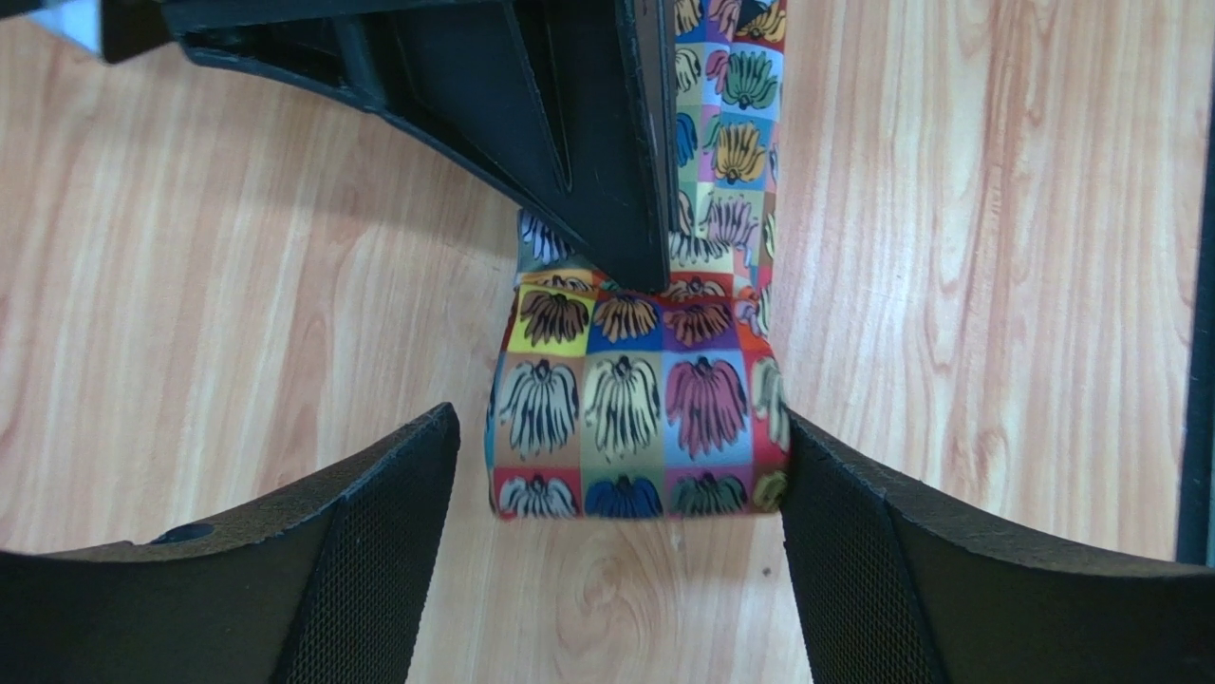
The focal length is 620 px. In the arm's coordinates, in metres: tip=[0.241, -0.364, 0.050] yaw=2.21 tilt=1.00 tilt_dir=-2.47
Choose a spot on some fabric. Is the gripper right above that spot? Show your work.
Fabric: pixel (639, 416)
Spot straight below the gripper: (612, 426)
Gap right in the image ~ 0.007 m
Gap up in the image ~ 0.002 m
Image right, in the arm's axes = (cos(yaw), sin(yaw)) = (cos(2.21), sin(2.21)) = (-0.597, 0.803)
Image up, in the arm's axes = (-sin(yaw), cos(yaw)) = (-0.803, -0.597)
Move = gap right * image right + gap up * image up = 0.007 * (-0.597, 0.803) + 0.002 * (-0.803, -0.597) = (-0.006, 0.004) m
Target = tip + move = (0.241, -0.364) + (-0.006, 0.004) = (0.235, -0.360) m
Length of the move = sqrt((-0.006)**2 + 0.004**2) = 0.007 m
Lined up (within 0.02 m)? 0.007 < 0.02, so yes
